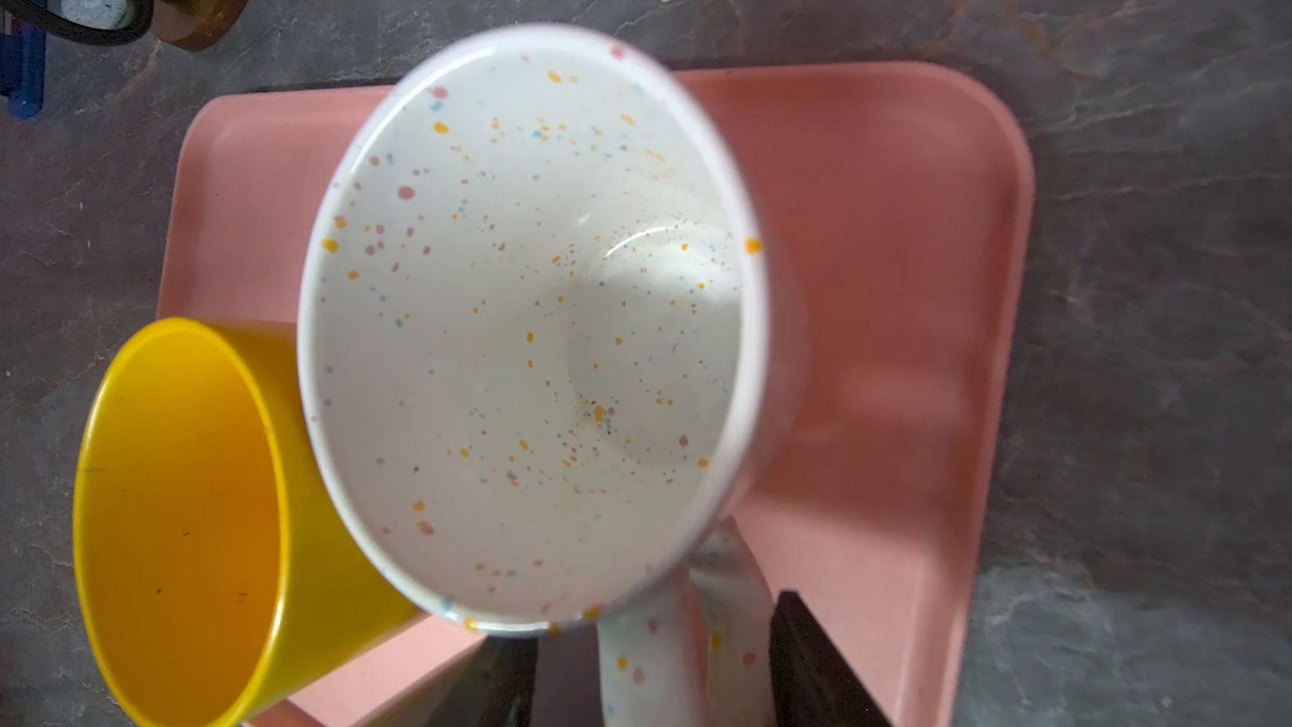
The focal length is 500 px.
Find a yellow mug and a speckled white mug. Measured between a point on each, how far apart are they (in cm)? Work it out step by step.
Yellow mug: at (231, 587), depth ~ 13.5 cm
Speckled white mug: at (533, 218), depth ~ 11.8 cm
Offset in the image plane ~ 12.3 cm
Depth offset = 13.5 - 11.8 = 1.7 cm
Total distance = sqrt(offset in the image plane**2 + depth offset**2) = sqrt(12.3**2 + 1.7**2) = 12.4 cm
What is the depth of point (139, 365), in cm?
11.6
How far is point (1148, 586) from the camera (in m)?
0.120
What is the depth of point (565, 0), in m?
0.194
